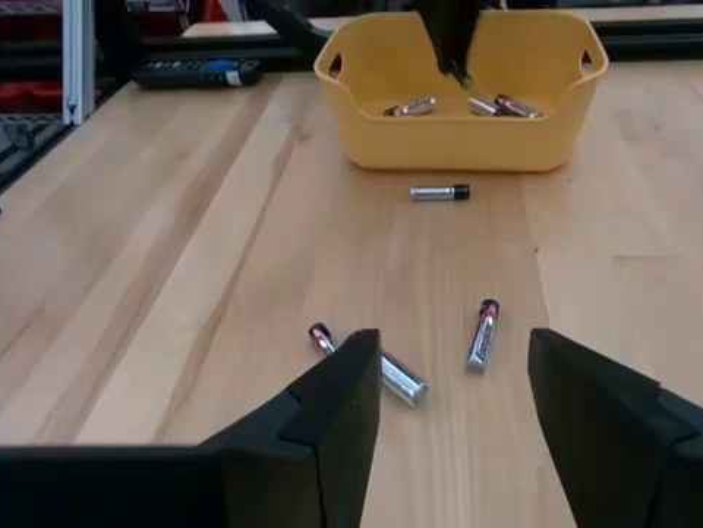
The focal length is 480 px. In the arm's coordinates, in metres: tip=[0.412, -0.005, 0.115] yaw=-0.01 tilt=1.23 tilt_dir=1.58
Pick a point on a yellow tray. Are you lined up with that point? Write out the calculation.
Yellow tray: pixel (377, 72)
Where the gripper would land if lowered vertically: below the image
Offset right in the image: about -0.047 m
Offset up in the image: about 0.364 m
Image right, in the arm's axes = (cos(yaw), sin(yaw)) = (cos(-0.01), sin(-0.01)) = (1.000, -0.010)
Image up, in the arm's axes = (-sin(yaw), cos(yaw)) = (0.010, 1.000)
Move = offset right * image right + offset up * image up = -0.047 * (1.000, -0.010) + 0.364 * (0.010, 1.000) = (-0.043, 0.364) m
Target = tip + move = (0.412, -0.005) + (-0.043, 0.364) = (0.369, 0.359) m
Length of the move = sqrt((-0.043)^2 + 0.364^2) = 0.367 m
Lined up (within 0.02 m)? 0.367 >= 0.02, so no
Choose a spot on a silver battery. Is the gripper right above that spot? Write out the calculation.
Silver battery: pixel (403, 382)
Where the gripper would land if lowered vertically: below the image
Offset right in the image: about -0.021 m
Offset up in the image: about 0.067 m
Image right, in the arm's axes = (cos(yaw), sin(yaw)) = (cos(-0.01), sin(-0.01)) = (1.000, -0.010)
Image up, in the arm's axes = (-sin(yaw), cos(yaw)) = (0.010, 1.000)
Move = offset right * image right + offset up * image up = -0.021 * (1.000, -0.010) + 0.067 * (0.010, 1.000) = (-0.020, 0.067) m
Target = tip + move = (0.412, -0.005) + (-0.020, 0.067) = (0.392, 0.062) m
Length of the move = sqrt((-0.020)^2 + 0.067^2) = 0.070 m
Lined up (within 0.02 m)? 0.070 >= 0.02, so no
